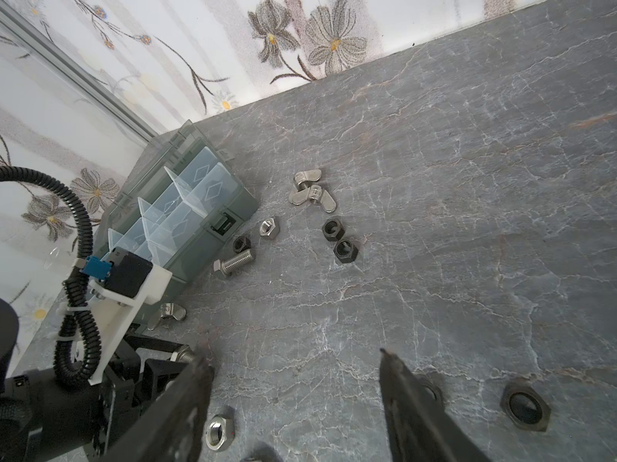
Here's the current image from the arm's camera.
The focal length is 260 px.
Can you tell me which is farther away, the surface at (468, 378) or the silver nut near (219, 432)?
The silver nut near (219, 432)
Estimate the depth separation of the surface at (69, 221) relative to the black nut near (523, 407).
43.0 centimeters
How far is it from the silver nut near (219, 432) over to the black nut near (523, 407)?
24.1 centimeters
